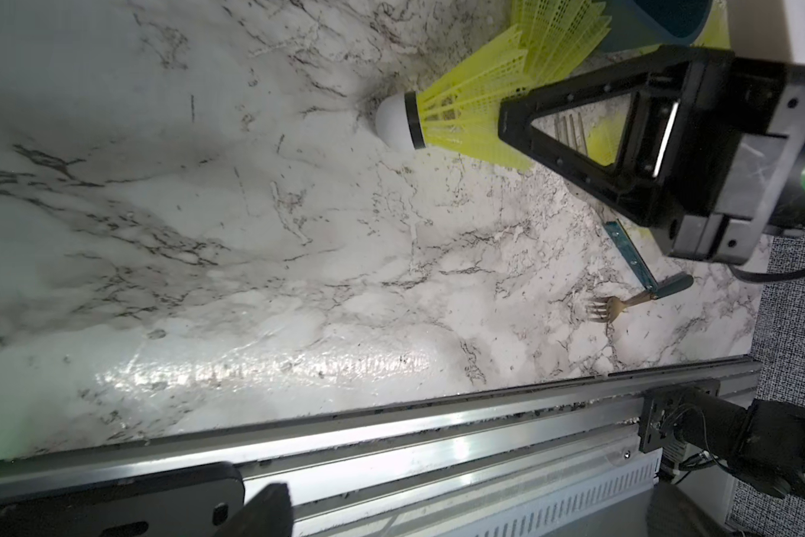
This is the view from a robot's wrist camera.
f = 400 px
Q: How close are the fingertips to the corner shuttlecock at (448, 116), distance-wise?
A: 16.4 cm
